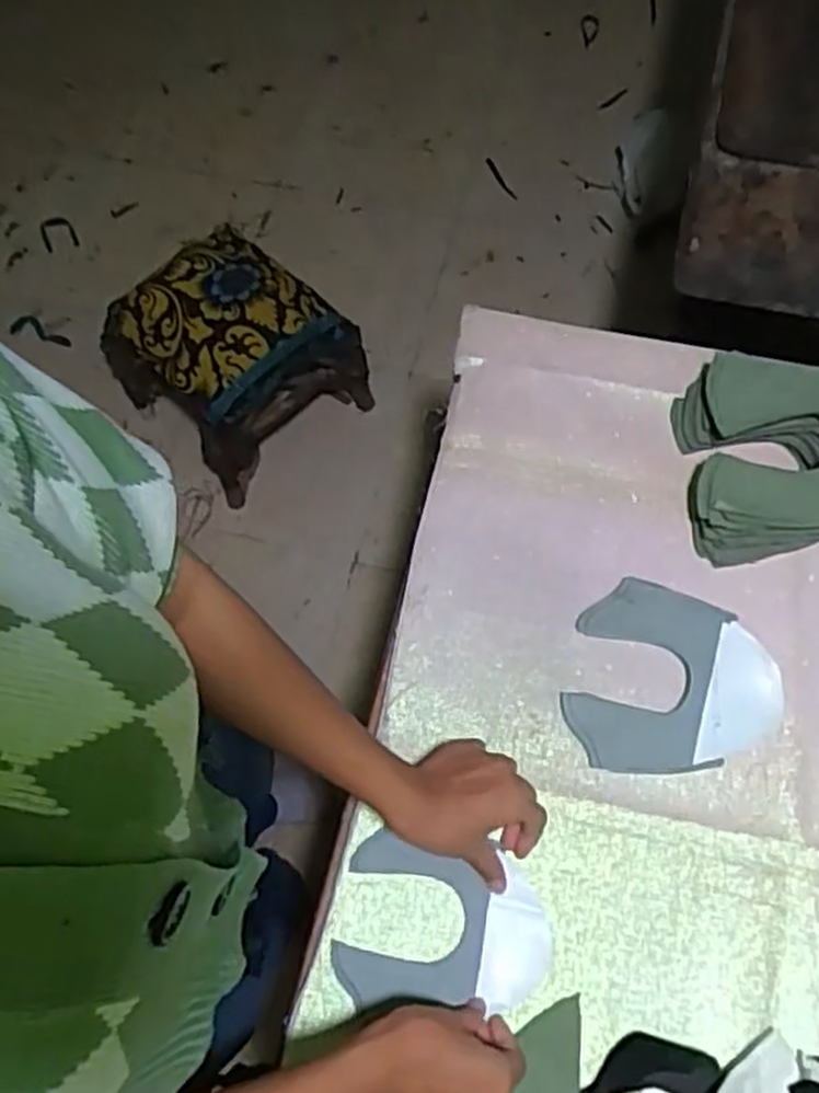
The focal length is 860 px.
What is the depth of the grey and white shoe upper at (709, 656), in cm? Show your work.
Edge pixels: (559, 698), (784, 698)
True span: about 17.7 cm
Apparent span = 784 - 559 = 225 px
Depth = focal length * true span / apparent span = 860 * 17.7 / 225 = 67.7 cm
